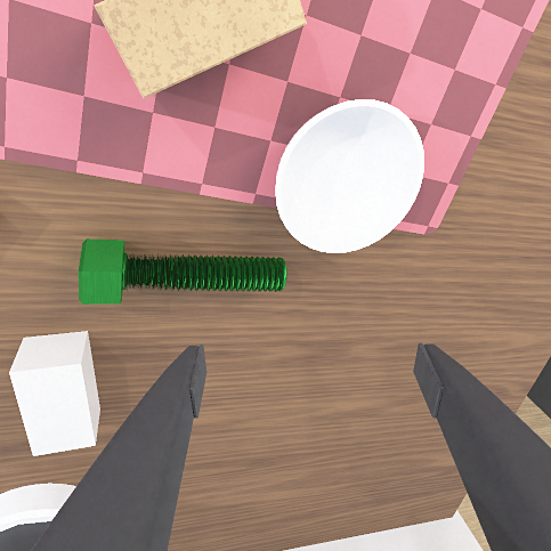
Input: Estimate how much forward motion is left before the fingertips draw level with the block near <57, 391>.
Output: 5.5 cm
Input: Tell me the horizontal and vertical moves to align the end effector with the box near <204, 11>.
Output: left 3.6 cm, up 9.8 cm
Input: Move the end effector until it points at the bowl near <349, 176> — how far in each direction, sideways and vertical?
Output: right 3.2 cm, up 2.0 cm
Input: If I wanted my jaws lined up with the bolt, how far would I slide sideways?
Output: left 5.8 cm
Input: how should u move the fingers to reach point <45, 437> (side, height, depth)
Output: left 13.9 cm, down 11.2 cm, forward 5.1 cm
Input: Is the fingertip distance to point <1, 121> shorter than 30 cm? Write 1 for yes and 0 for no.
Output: 1
